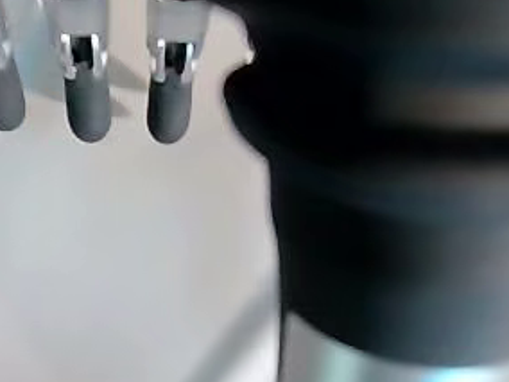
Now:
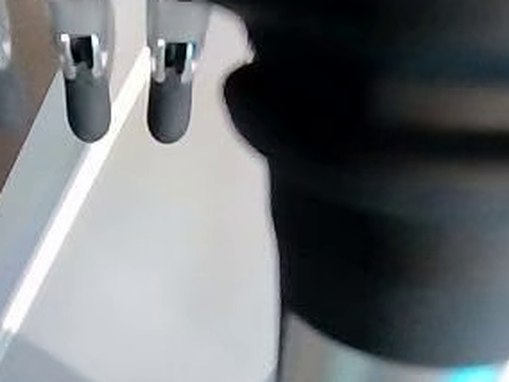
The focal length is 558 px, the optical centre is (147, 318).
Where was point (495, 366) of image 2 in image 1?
on the gripper
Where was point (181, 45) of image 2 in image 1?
on the gripper
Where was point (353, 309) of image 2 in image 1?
on the gripper
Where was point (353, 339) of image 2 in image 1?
on the gripper
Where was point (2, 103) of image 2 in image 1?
on the gripper
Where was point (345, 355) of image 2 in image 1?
on the gripper
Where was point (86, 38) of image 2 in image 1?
on the gripper
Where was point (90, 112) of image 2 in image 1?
on the gripper
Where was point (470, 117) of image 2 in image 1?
on the gripper
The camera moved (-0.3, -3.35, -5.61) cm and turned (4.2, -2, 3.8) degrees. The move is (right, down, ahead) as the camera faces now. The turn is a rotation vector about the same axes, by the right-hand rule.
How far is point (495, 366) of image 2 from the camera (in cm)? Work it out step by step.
Match in image 1: it moves with the camera, so can't triangulate
Depth by eye ≈ 6.5 cm
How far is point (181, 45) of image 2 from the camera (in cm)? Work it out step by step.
Match in image 1: it moves with the camera, so can't triangulate
Depth by eye ≈ 15.7 cm
